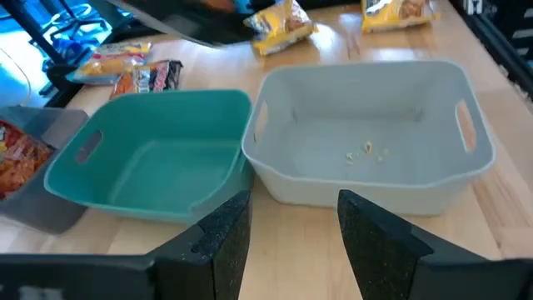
forward reach from fingertips to the dark red-brown Maruchan packet located at (154, 77) = 36 cm
the teal tray located at (152, 165) left/right from fingers = Left: 17 cm
the teal tray located at (152, 165) depth value = 36 cm
left/right shift for the dark red-brown Maruchan packet located at (154, 77) = Left: 20 cm
